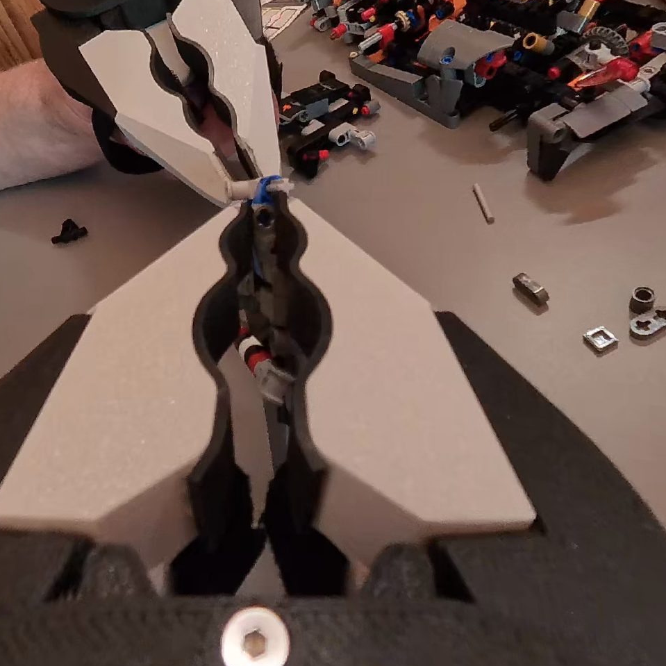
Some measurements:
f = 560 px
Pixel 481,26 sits 28.9 centimeters from the camera.
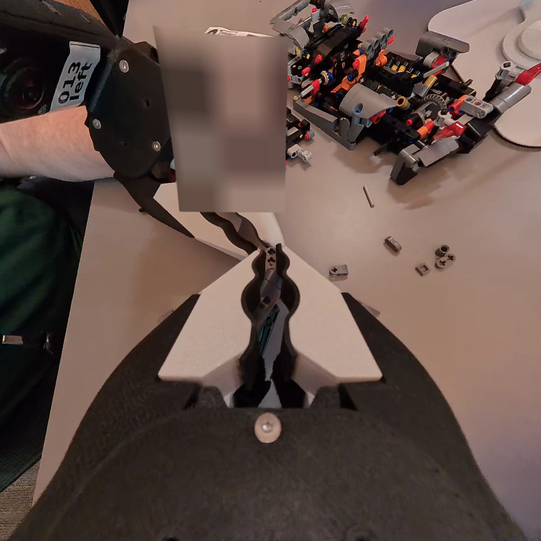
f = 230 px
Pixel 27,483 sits 89.2 centimeters from the camera.
